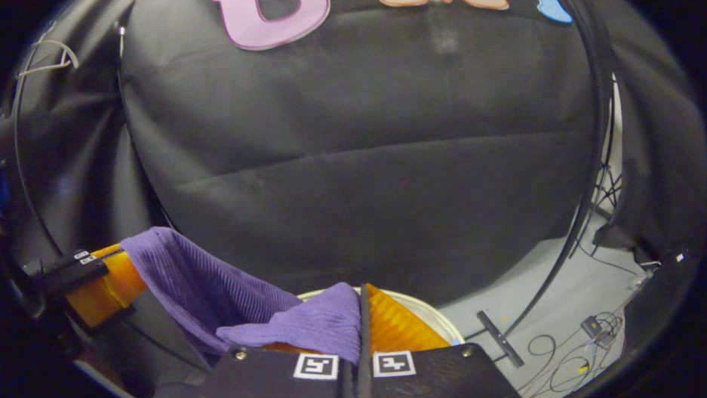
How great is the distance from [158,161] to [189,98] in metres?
0.190

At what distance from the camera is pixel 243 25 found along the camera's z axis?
0.361m

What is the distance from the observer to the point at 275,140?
485mm

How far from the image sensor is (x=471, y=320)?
2.559ft

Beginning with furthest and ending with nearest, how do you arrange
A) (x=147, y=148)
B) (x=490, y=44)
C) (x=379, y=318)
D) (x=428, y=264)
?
1. (x=428, y=264)
2. (x=147, y=148)
3. (x=490, y=44)
4. (x=379, y=318)

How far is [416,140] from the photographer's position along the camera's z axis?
18.78 inches

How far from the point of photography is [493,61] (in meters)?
0.378

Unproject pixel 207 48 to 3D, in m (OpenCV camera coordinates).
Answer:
(-0.340, -0.389, 0.372)

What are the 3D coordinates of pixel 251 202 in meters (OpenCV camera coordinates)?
(-0.244, 0.010, 0.540)

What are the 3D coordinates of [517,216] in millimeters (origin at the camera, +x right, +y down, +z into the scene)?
(446, 59, 545)

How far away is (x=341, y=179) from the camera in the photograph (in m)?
0.520

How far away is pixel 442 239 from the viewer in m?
0.582

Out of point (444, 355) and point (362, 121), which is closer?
point (444, 355)

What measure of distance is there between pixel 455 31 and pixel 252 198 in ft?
2.081

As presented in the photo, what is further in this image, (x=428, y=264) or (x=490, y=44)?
(x=428, y=264)

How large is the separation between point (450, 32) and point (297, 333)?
58.4cm

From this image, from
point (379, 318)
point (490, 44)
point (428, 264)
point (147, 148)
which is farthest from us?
point (428, 264)

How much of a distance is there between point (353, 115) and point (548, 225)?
26.89 inches

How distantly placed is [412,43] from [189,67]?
0.501 metres

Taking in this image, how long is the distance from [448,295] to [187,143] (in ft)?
2.957

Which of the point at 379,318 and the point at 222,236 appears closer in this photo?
the point at 379,318

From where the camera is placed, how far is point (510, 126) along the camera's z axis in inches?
17.43

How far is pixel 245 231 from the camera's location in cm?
57.2
